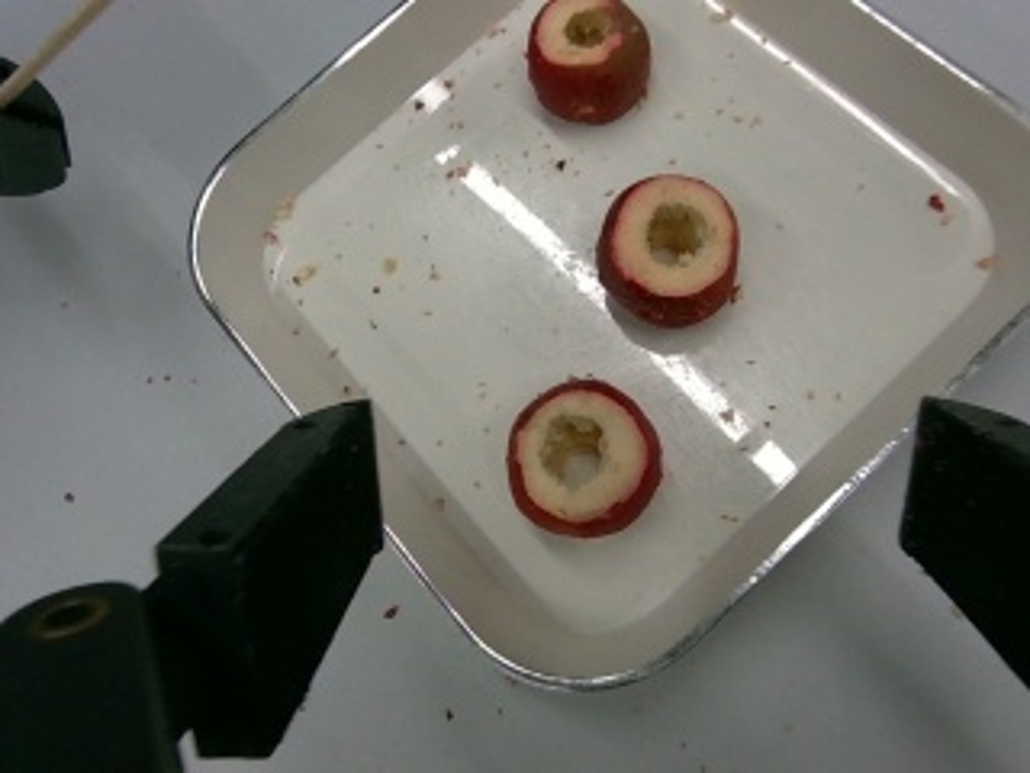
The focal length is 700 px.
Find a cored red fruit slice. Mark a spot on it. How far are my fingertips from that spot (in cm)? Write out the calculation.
Where the fingertips would meet: at (633, 426), depth ~ 11.2 cm
Cored red fruit slice: at (587, 475), depth ~ 14.2 cm
Ahead = object depth - fingertip depth = 14.2 - 11.2 = 3.0 cm
Right of the fingertips ~ -0.7 cm
Down from the fingertips ~ 1.1 cm
Distance = sqrt(ahead**2 + right**2 + down**2) = sqrt(3.0**2 + (-0.7)**2 + 1.1**2) = 3.3 cm
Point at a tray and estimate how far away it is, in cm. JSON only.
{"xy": [400, 207], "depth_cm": 17.4}
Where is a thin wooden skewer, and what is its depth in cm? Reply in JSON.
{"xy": [17, 78], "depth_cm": 13.5}
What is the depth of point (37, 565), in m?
0.167
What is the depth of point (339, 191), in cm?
17.8
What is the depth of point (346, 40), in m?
0.193
